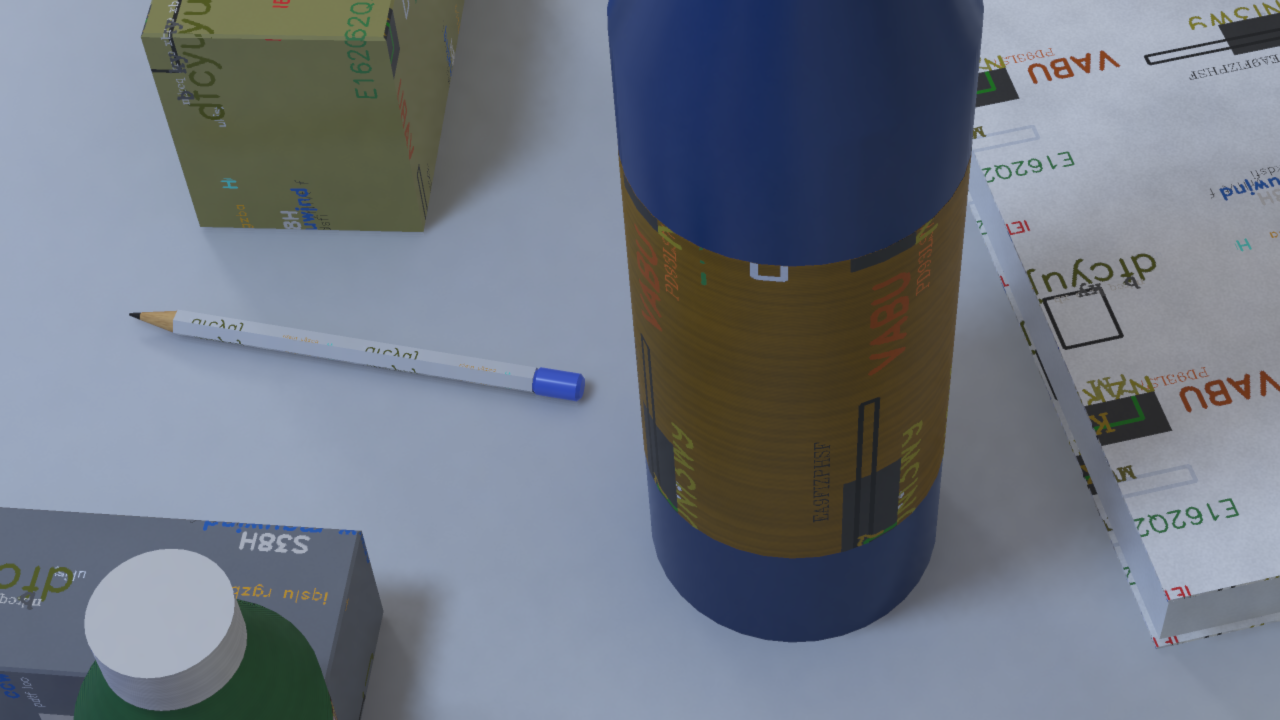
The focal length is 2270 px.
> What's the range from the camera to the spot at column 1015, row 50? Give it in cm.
Roughly 67.4 centimetres.
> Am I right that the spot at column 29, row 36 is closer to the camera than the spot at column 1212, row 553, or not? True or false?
False.
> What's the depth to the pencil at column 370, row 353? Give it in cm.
Roughly 63.8 centimetres.
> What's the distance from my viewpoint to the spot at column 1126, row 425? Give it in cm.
Roughly 58.9 centimetres.
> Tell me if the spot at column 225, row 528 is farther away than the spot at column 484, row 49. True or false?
False.
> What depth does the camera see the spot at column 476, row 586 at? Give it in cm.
Roughly 59.7 centimetres.
